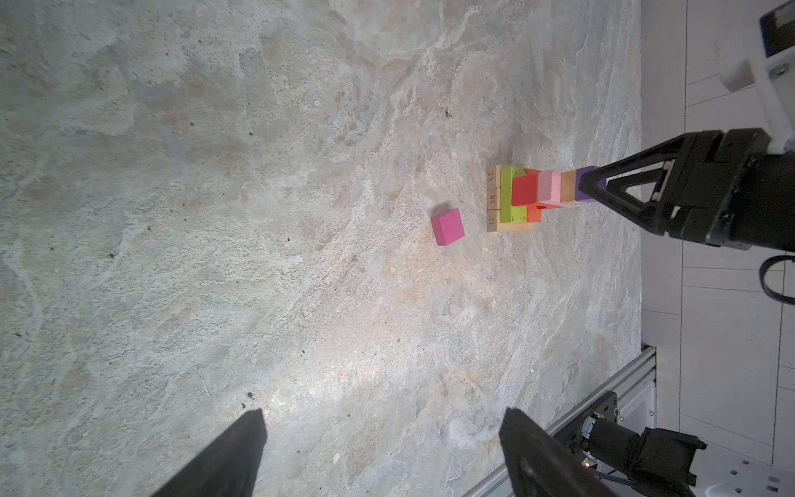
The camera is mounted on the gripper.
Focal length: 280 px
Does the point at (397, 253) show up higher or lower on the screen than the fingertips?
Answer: Higher
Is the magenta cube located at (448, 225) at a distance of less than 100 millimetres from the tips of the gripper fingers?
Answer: Nope
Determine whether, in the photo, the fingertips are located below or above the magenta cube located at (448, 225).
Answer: Below
